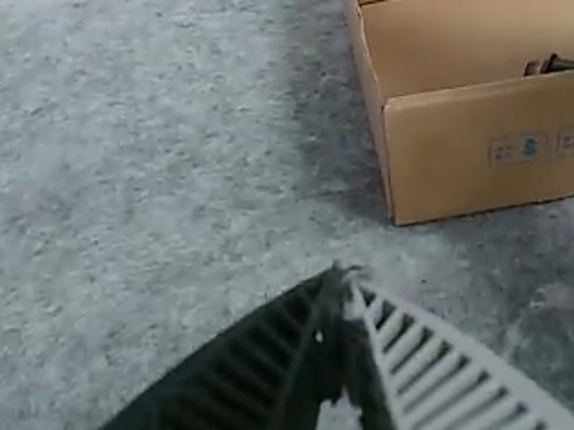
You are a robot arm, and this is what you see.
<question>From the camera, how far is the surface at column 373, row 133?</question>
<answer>29.2 centimeters</answer>
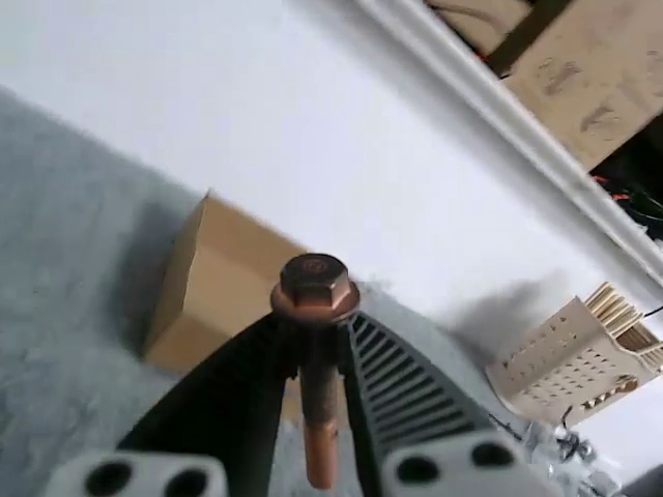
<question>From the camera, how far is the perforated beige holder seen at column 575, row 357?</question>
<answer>62.5 centimeters</answer>
